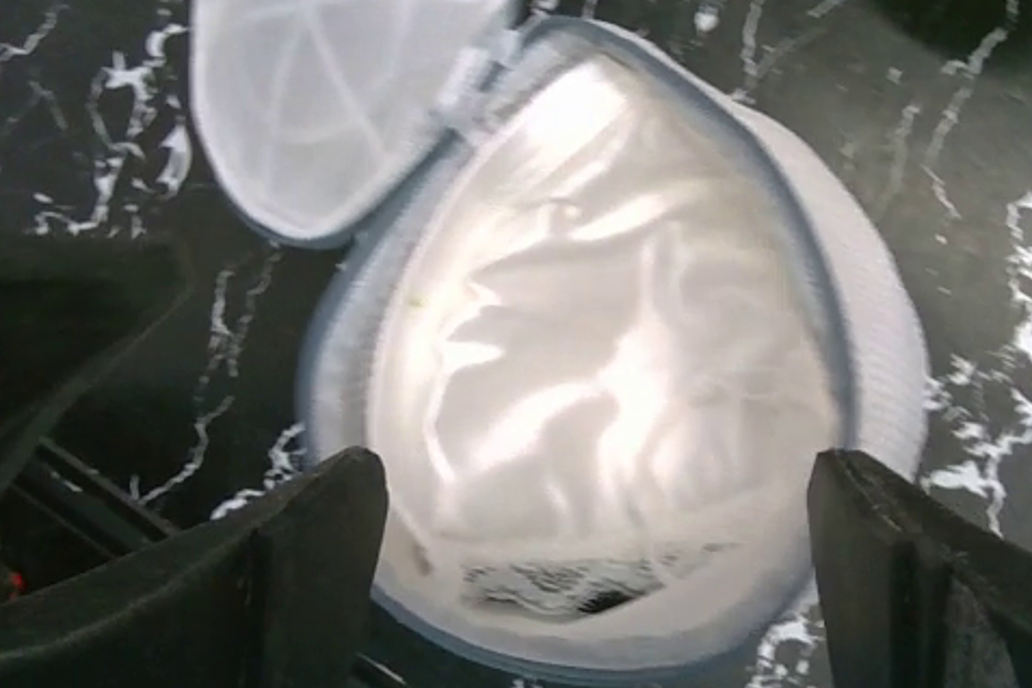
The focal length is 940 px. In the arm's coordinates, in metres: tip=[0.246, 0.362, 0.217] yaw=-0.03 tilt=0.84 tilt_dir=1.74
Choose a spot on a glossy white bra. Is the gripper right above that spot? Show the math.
Glossy white bra: pixel (593, 351)
Spot straight below the gripper: (712, 389)
Offset right in the image ≈ -0.035 m
Offset up in the image ≈ 0.012 m
Image right, in the arm's axes = (cos(yaw), sin(yaw)) = (cos(-0.03), sin(-0.03)) = (1.000, -0.030)
Image up, in the arm's axes = (-sin(yaw), cos(yaw)) = (0.030, 1.000)
Move = offset right × image right + offset up × image up = -0.035 × (1.000, -0.030) + 0.012 × (0.030, 1.000) = (-0.035, 0.013) m
New position = tip + move = (0.246, 0.362) + (-0.035, 0.013) = (0.211, 0.375) m
Distance to move = √((-0.035)² + 0.013²) = 0.037 m
Lined up (within 0.02 m)? 0.037 ≥ 0.02, so no
